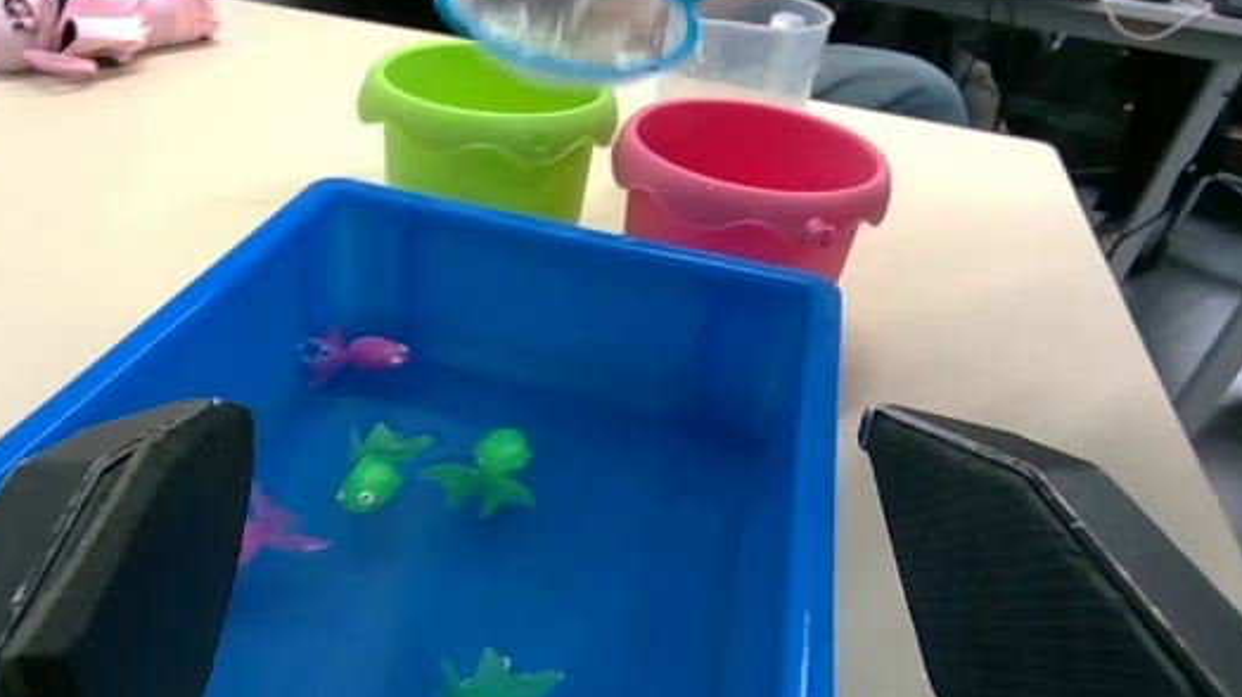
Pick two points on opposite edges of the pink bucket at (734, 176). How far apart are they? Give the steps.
Actual span ≈ 11.0 cm
Endpoints: (613, 150), (884, 210)
Apparent span = √((884 − 613)² + (210 − 150)²) = 278 px
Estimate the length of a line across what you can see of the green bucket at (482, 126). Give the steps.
Actual span ≈ 10.2 cm
Endpoints: (361, 99), (590, 150)
Apparent span = √((590 − 361)² + (150 − 99)²) = 235 px
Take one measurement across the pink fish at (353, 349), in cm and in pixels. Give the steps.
Actual span ≈ 3.5 cm
Endpoints: (304, 361), (394, 341)
Apparent span = √((394 − 304)² + (361 − 341)²) = 92 px
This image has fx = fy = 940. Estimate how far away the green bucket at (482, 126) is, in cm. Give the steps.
Depth = focal length × actual span ÷ apparent span = 940 × 10.2 ÷ 235 = 40.8 cm
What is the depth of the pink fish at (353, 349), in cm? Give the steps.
Depth = focal length × actual span ÷ apparent span = 940 × 3.5 ÷ 92 = 35.8 cm
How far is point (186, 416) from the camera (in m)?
0.084
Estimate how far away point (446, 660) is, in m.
0.255
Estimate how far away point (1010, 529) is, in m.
0.074
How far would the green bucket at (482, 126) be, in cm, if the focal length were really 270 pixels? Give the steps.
Depth = focal length × actual span ÷ apparent span = 270 × 10.2 ÷ 235 = 11.7 cm
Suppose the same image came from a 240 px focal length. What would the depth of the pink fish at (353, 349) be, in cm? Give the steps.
Depth = focal length × actual span ÷ apparent span = 240 × 3.5 ÷ 92 = 9.1 cm
